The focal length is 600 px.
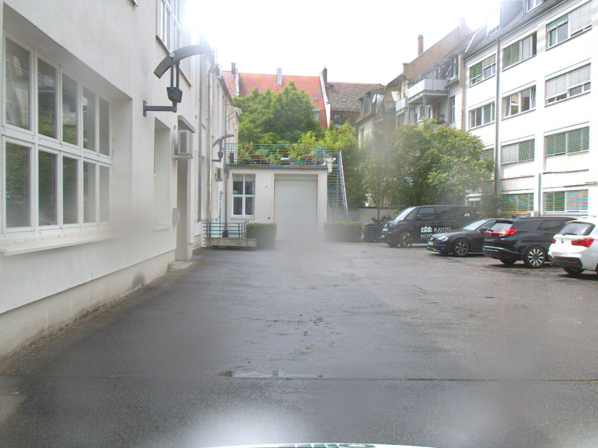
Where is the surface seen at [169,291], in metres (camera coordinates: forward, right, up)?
(10.35, -2.21, -1.09)

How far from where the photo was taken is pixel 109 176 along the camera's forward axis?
9918 mm

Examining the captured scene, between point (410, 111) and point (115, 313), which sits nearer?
point (115, 313)

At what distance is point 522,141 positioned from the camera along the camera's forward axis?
3764 cm

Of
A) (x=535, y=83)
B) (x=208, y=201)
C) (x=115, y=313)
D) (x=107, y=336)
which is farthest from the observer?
(x=535, y=83)

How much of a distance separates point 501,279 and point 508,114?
28.4 metres

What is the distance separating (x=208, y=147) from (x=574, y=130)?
64.9ft

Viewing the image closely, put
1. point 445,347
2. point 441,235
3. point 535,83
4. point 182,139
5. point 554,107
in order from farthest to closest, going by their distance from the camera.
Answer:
point 535,83
point 554,107
point 441,235
point 182,139
point 445,347

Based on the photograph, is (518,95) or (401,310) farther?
(518,95)

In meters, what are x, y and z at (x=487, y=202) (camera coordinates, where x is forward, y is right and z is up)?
(37.56, 11.74, 1.24)

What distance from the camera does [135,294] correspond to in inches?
395

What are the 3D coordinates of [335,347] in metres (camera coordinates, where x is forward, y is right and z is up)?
(6.26, 0.38, -1.22)

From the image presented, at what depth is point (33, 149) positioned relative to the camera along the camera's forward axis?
22.1 feet

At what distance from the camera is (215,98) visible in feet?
90.8

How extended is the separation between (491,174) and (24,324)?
39.5 meters

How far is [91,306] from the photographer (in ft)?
26.1

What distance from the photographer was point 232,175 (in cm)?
3376

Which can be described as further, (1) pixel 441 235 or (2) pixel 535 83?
(2) pixel 535 83

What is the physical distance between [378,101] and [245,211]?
32.5 meters

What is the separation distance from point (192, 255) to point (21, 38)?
11.2 metres

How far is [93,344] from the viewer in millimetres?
6196

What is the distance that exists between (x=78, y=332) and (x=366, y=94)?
63.1 m

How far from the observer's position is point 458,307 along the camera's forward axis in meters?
9.36
